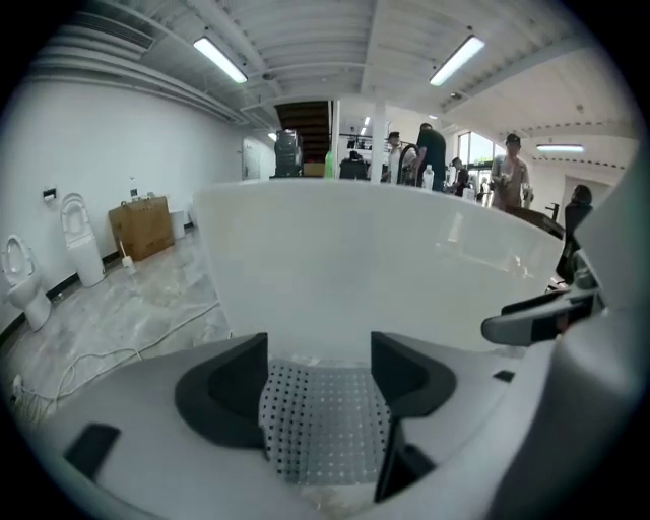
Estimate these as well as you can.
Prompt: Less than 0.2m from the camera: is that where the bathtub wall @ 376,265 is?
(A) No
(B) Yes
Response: (A) No

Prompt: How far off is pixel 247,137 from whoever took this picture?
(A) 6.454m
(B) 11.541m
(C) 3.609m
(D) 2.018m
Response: (C) 3.609m

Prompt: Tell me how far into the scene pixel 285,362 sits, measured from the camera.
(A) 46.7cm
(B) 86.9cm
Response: (A) 46.7cm

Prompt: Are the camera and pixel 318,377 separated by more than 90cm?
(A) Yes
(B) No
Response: (B) No

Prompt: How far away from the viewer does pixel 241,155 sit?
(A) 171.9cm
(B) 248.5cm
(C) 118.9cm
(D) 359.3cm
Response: (D) 359.3cm

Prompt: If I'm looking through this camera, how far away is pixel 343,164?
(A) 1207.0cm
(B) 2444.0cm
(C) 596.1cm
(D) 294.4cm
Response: (D) 294.4cm

